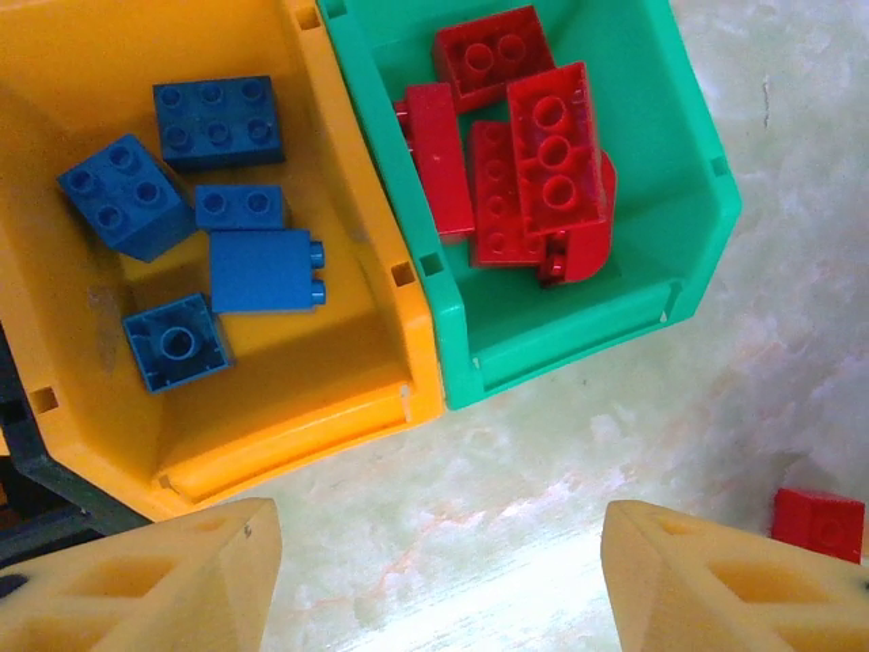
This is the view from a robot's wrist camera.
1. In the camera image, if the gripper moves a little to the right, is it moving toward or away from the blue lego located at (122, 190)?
away from
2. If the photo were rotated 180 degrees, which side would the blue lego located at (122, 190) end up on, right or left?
right
